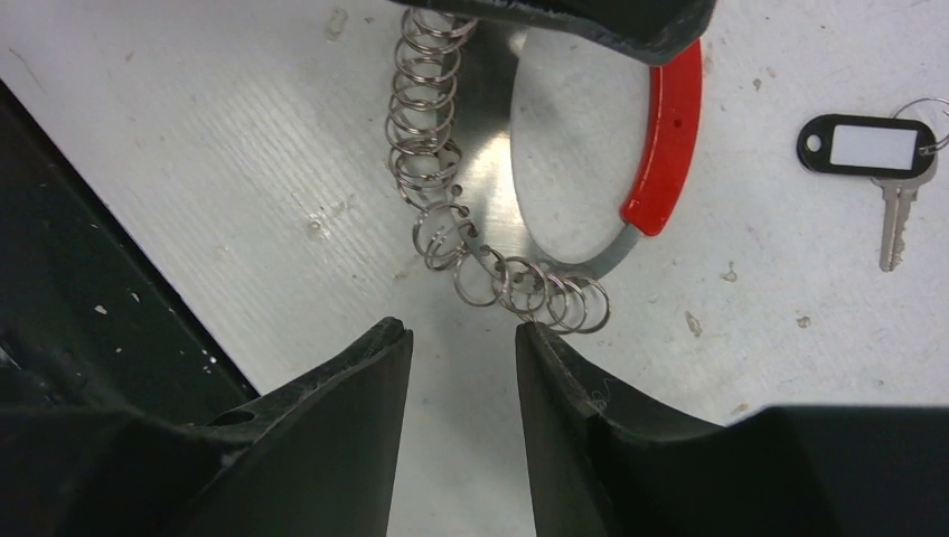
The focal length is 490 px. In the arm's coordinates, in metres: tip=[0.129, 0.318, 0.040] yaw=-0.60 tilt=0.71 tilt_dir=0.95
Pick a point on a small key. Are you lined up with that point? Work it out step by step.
Small key: at (901, 189)
Where the gripper would land if lowered vertically: (461, 298)
Error right in the picture ≈ 0.169 m
Error up in the picture ≈ 0.042 m
Picture right, in the arm's axes = (cos(yaw), sin(yaw)) = (cos(-0.60), sin(-0.60)) = (0.825, -0.565)
Picture up, in the arm's axes = (-sin(yaw), cos(yaw)) = (0.565, 0.825)
Move = error right × picture right + error up × picture up = 0.169 × (0.825, -0.565) + 0.042 × (0.565, 0.825) = (0.163, -0.061) m
Target = tip + move = (0.129, 0.318) + (0.163, -0.061) = (0.292, 0.257) m
Distance to move = √(0.163² + (-0.061)²) = 0.174 m
Lined up (within 0.02 m)? 0.174 ≥ 0.02, so no
